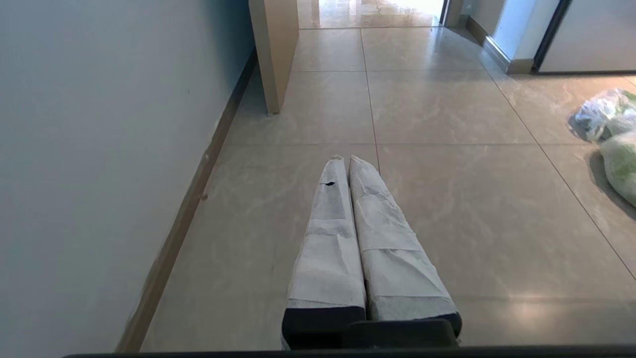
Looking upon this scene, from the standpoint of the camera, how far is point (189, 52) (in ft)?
3.287

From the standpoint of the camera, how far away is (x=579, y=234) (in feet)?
3.028

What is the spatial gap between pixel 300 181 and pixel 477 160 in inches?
25.02

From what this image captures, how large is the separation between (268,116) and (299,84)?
308 mm

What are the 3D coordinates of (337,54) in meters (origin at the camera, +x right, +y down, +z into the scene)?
(0.107, -0.737, 1.841)

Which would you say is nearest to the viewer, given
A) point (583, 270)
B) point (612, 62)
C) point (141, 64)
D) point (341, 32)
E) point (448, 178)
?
point (141, 64)

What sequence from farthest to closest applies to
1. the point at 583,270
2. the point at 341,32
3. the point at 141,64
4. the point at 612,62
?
the point at 341,32 → the point at 612,62 → the point at 583,270 → the point at 141,64

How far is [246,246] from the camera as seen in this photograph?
36.72 inches

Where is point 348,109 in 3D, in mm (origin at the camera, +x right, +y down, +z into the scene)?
(133, -328, 1427)

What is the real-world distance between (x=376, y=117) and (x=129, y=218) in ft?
3.302

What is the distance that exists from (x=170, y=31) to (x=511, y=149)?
3.933 ft

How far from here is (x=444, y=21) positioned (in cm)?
207.3

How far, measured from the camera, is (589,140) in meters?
1.215

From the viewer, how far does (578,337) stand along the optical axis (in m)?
0.722

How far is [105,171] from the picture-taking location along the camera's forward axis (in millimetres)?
639

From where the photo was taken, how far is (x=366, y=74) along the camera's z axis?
65.00 inches

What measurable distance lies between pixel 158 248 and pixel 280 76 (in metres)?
0.906

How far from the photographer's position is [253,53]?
1763 millimetres

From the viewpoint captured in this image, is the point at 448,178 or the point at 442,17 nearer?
the point at 448,178

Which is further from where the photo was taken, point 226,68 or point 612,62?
point 612,62

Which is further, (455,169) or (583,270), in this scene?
(455,169)

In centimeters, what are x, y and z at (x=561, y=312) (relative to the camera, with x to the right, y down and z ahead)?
(57.9, 30.5, 76.9)

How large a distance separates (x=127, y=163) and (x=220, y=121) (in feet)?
1.982
